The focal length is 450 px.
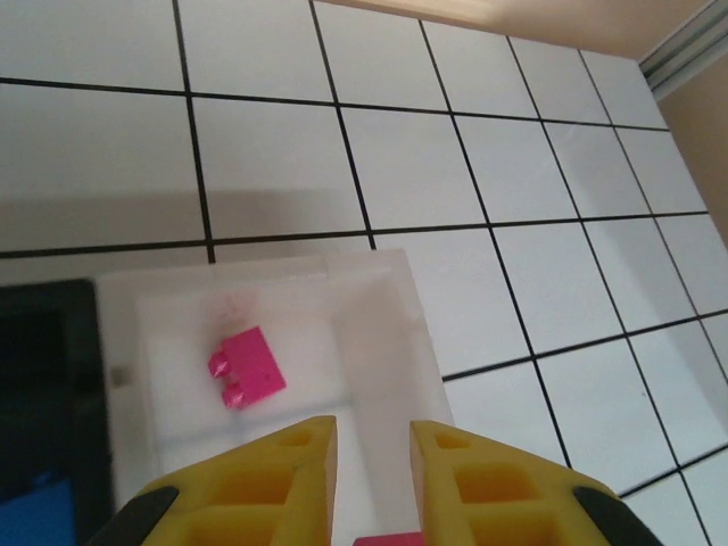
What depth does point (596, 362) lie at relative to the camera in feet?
1.079

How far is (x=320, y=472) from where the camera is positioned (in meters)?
0.068

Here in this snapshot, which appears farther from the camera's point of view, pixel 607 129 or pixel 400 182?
pixel 607 129

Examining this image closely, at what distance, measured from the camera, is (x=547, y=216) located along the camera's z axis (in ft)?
1.192

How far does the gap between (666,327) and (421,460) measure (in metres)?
0.390

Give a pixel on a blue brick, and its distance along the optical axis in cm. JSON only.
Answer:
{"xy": [34, 505], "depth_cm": 15.6}

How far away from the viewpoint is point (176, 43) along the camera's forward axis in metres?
0.285

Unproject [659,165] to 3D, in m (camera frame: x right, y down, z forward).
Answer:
(0.305, -0.113, 0.457)

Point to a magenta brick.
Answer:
[387, 539]

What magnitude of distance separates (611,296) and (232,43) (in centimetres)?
34.2

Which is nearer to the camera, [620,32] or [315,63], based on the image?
[315,63]

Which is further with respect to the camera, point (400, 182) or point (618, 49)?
point (618, 49)

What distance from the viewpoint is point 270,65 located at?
12.13 inches

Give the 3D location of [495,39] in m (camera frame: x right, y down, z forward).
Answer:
(0.126, -0.223, 0.422)

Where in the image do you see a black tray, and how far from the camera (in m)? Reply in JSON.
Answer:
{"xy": [46, 364], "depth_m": 0.169}

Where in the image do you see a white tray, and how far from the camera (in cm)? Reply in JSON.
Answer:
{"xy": [387, 274], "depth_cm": 19.5}

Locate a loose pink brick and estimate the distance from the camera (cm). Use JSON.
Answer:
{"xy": [245, 366], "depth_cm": 20.1}

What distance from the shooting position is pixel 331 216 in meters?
0.285

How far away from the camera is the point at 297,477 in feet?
0.221

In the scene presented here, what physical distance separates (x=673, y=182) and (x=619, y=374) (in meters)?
0.246

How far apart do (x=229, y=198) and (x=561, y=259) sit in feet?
0.829

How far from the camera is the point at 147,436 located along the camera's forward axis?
138 mm
